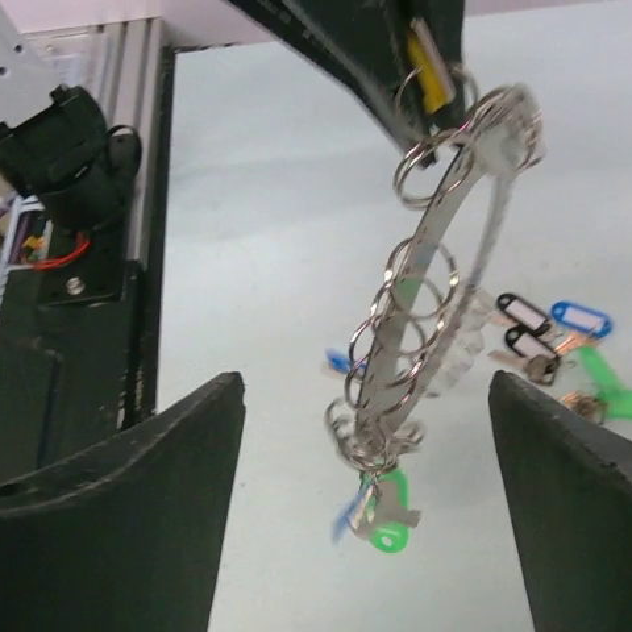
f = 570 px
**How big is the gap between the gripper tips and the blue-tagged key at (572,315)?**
around 13.9 in

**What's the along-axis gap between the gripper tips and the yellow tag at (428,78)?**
around 1.6 in

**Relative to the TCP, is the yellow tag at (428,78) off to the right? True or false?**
true

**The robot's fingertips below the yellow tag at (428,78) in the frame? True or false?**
true

